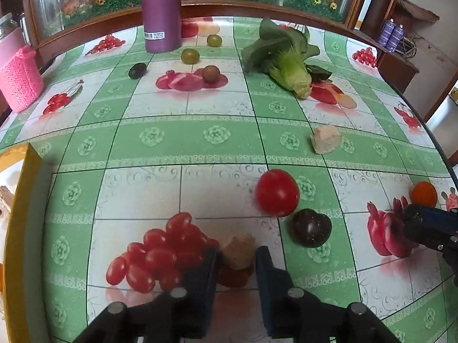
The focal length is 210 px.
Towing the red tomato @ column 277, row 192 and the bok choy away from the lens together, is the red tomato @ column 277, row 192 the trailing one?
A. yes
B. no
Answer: A.
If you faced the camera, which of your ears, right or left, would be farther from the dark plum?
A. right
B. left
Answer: A.
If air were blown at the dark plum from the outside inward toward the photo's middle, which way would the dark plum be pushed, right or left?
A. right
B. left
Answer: B.
